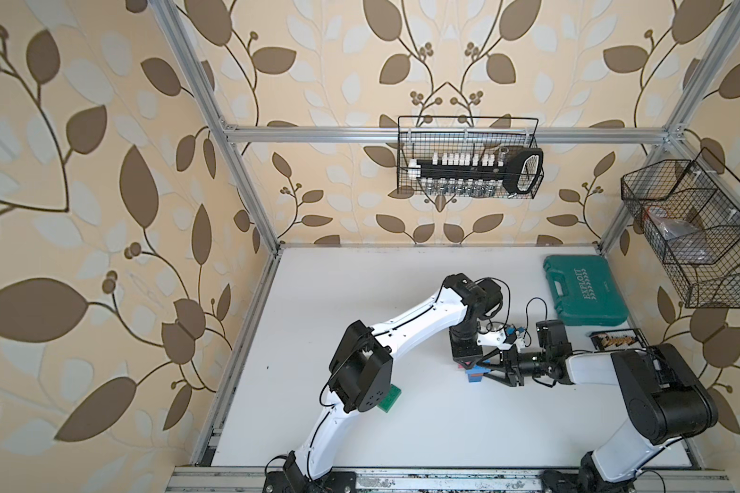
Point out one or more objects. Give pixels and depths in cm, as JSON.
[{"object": "dark green lego brick", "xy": [393, 393], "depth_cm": 88.2}, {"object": "aluminium front rail", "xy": [182, 492], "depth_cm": 76.5}, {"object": "black socket tool set", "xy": [510, 171], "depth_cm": 84.8}, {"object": "plastic bag in basket", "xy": [684, 241], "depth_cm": 71.0}, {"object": "back wire basket", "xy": [419, 137], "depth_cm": 92.6}, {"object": "green plastic tool case", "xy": [585, 291], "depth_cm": 103.6}]
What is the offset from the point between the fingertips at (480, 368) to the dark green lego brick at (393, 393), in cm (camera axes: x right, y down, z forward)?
-22.1, 6.4, -0.1
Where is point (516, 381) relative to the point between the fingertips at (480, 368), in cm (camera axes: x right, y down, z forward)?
7.9, 2.3, -4.2
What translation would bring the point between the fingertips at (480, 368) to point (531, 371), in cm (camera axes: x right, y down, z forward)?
10.8, -0.8, -6.7
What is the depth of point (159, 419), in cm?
74.4
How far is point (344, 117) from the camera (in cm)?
91.8
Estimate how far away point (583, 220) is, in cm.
118.0
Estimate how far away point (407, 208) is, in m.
1.140
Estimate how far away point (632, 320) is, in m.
1.086
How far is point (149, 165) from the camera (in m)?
0.704
